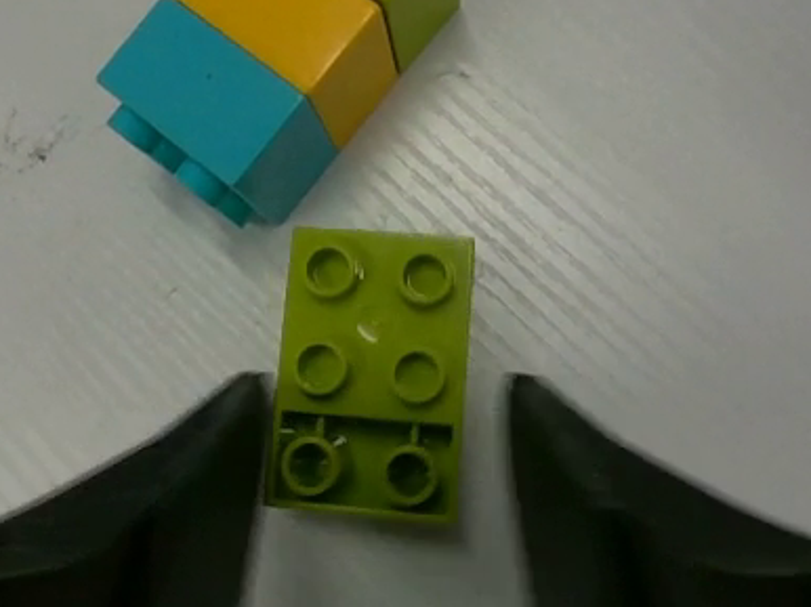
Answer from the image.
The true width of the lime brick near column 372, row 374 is 3 cm.
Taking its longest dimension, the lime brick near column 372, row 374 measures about 5 cm.
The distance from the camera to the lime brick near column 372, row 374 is 13 cm.
